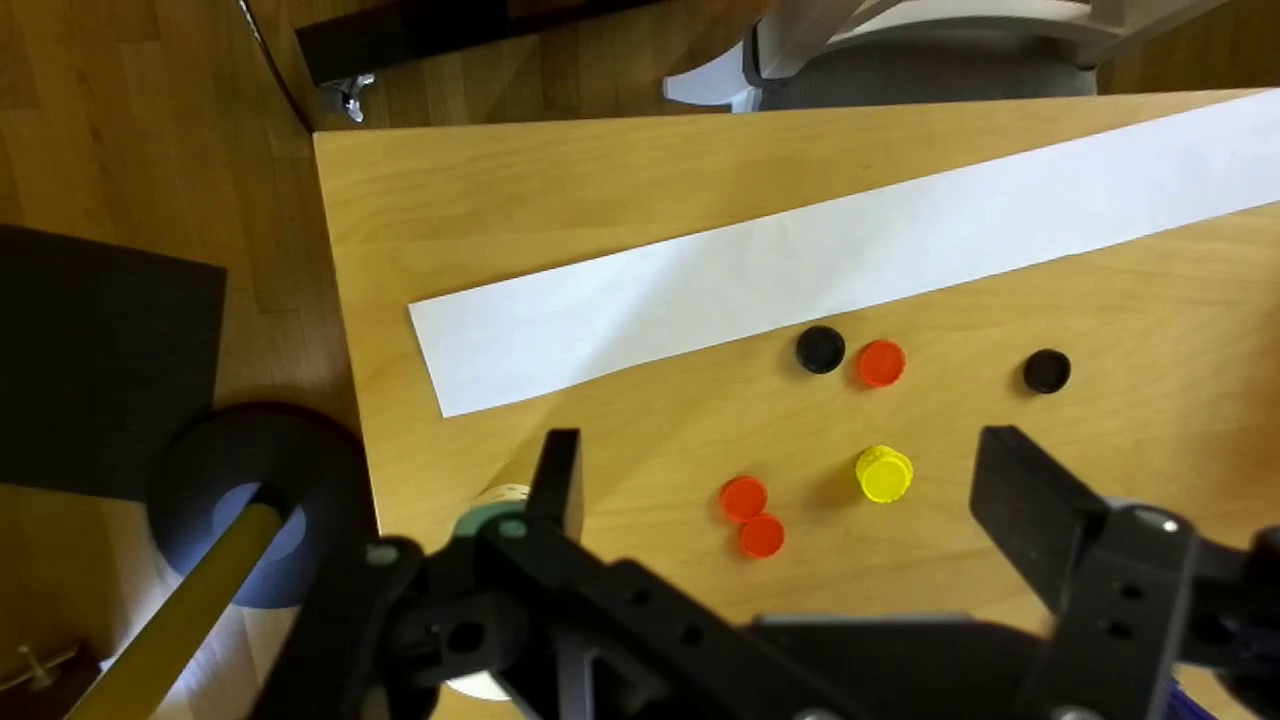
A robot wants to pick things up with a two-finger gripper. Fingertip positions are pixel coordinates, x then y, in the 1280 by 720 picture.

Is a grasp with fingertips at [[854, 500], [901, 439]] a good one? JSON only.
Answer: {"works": true}

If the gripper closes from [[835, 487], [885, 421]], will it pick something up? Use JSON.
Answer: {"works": false, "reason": "slips"}

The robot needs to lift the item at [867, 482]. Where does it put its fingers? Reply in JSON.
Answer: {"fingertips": [[850, 500], [906, 439]]}

